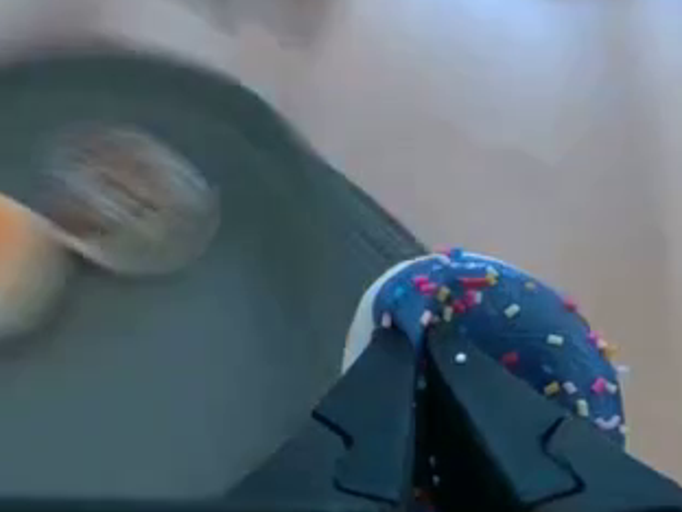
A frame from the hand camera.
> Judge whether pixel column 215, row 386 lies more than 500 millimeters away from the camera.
no
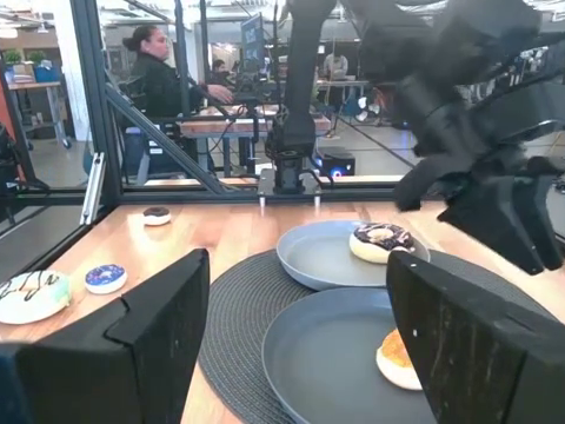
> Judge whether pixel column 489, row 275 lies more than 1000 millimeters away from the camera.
no
